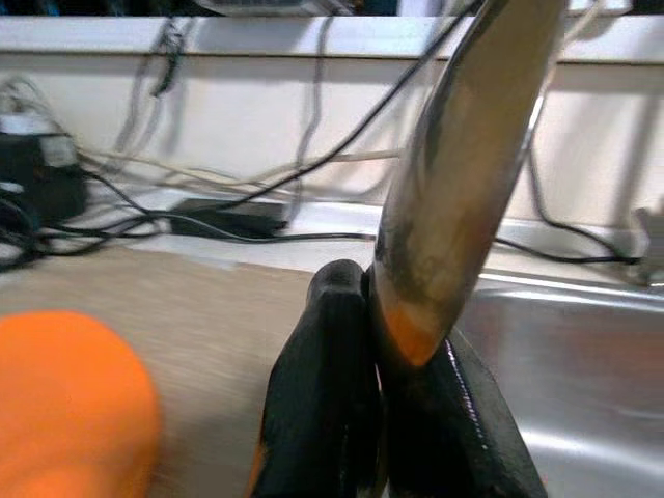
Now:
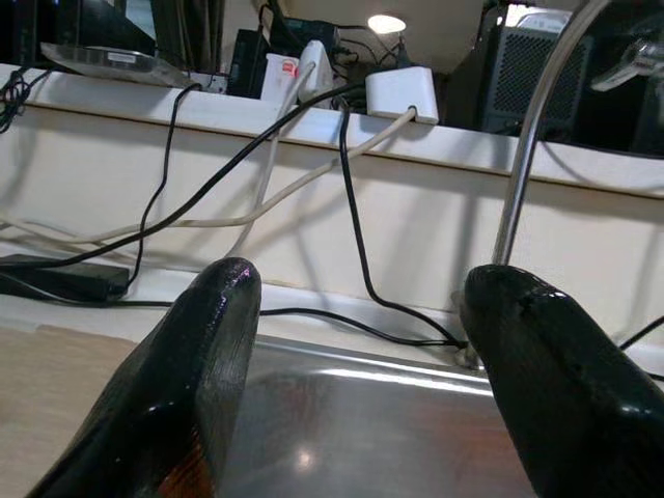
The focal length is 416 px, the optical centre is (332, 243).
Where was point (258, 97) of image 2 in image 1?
[396, 12]
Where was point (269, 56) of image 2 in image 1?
out of view
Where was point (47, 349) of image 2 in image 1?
[252, 282]
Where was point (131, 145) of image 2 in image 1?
[274, 83]
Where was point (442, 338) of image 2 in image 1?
[607, 254]
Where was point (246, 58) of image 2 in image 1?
out of view
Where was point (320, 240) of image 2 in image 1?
hidden
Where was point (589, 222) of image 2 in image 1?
out of view
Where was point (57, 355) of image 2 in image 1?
[264, 287]
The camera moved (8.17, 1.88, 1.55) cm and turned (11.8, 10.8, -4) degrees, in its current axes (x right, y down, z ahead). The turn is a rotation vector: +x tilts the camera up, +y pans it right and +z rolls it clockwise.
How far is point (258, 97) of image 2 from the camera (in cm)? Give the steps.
In image 1: (396, 12)
Lens distortion: small
With the camera's turn undone = (396, 12) rotated by (-11.8, -10.8, 4) degrees = (326, 118)
Parallax in x = 326 − 258 = 68 px
Pixels from centre = 326 − 332 = -6 px
Depth = (focal length × move right − pixels from centre × move ahead) ÷ parallax = (416 × 8.17 − (-6) × 1.55) ÷ 68 = (3398.72 − (-9.3)) ÷ 68 = 3408.02 ÷ 68 = 50.1 cm
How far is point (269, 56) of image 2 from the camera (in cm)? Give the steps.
In image 1: out of view, so can't triangulate
Depth ≈ 48.6 cm
